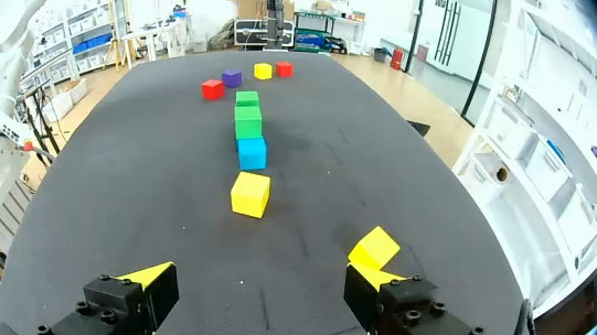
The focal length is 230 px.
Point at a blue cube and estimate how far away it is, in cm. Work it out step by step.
Pixel: (252, 148)
Edges: (238, 155), (265, 152)
Span in the image = sqrt((265 - 238)^2 + (155 - 152)^2) = 27 px
True span ≈ 3.2 cm
Depth = focal length * true span / span in the image = 230 * 3.2 / 27 = 27.3 cm
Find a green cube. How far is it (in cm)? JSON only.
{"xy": [248, 120], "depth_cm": 25.4}
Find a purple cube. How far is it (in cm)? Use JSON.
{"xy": [232, 77], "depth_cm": 44.0}
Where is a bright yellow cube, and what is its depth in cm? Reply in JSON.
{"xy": [260, 71], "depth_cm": 48.8}
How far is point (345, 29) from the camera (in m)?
3.88
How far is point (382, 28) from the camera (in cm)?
375.4
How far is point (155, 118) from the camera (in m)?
0.36
